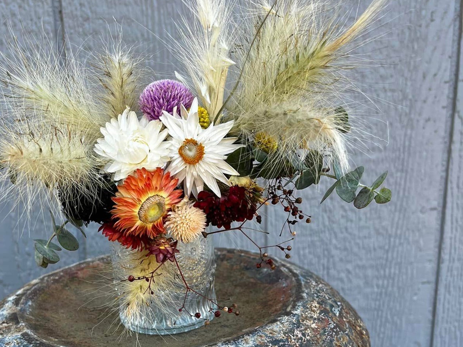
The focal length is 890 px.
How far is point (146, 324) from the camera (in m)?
0.566
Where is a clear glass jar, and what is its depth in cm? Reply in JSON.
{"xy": [165, 288], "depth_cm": 54.2}
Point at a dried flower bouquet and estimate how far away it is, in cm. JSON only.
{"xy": [183, 141], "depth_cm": 50.1}
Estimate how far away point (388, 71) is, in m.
0.721
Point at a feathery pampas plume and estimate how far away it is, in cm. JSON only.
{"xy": [297, 69], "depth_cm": 50.8}
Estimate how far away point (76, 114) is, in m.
0.532
